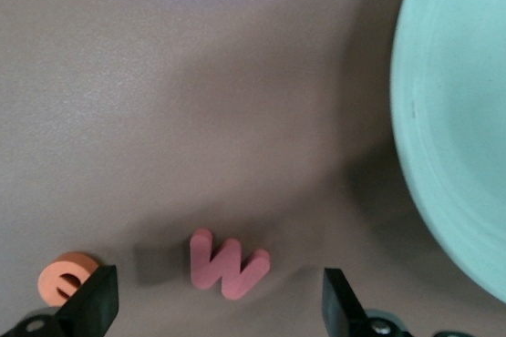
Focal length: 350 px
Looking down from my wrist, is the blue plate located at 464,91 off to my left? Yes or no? No.
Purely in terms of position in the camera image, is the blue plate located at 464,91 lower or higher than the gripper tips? Higher.
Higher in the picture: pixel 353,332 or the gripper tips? The gripper tips.
